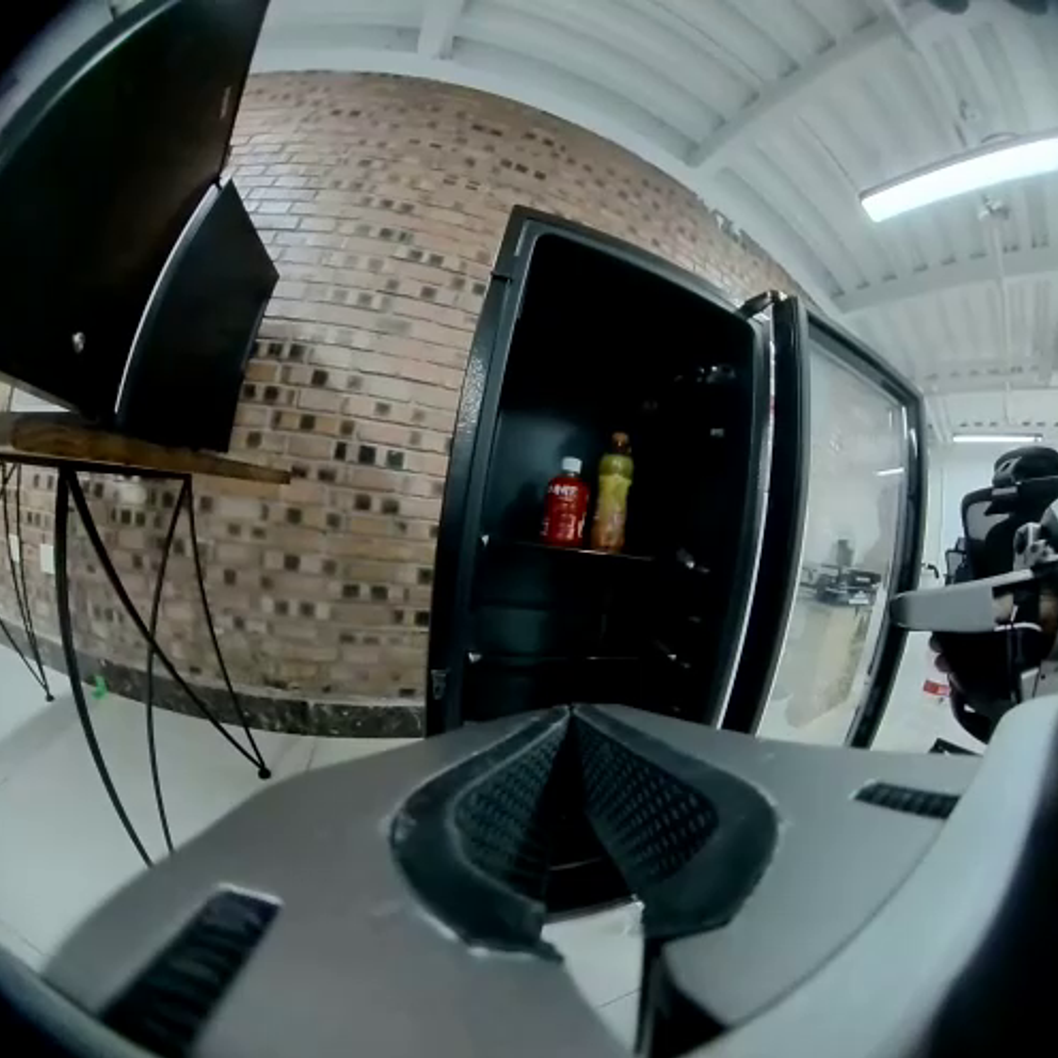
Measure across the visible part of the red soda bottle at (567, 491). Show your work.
Physical size ≈ 14.8 cm
Opposite edges: (561, 545), (572, 456)
Size in pixels = √((572 - 561)² + (545 - 456)²) = 90 px
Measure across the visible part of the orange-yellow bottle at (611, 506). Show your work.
Physical size ≈ 22.8 cm
Opposite edges: (606, 552), (620, 431)
Size in pixels = √((620 - 606)² + (552 - 431)²) = 122 px
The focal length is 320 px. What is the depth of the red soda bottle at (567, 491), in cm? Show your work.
Distance = focal length · physical size / size in pixels = 320 · 14.8 / 90 = 52.6 cm
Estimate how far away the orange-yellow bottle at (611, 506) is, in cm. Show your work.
Distance = focal length · physical size / size in pixels = 320 · 22.8 / 122 = 59.8 cm
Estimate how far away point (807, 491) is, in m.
0.324
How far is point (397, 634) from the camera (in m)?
0.844
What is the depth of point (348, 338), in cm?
69.9
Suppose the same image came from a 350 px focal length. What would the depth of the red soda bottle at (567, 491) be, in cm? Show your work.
Distance = focal length · physical size / size in pixels = 350 · 14.8 / 90 = 57.6 cm
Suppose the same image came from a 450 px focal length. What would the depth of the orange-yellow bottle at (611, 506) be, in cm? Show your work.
Distance = focal length · physical size / size in pixels = 450 · 22.8 / 122 = 84.1 cm
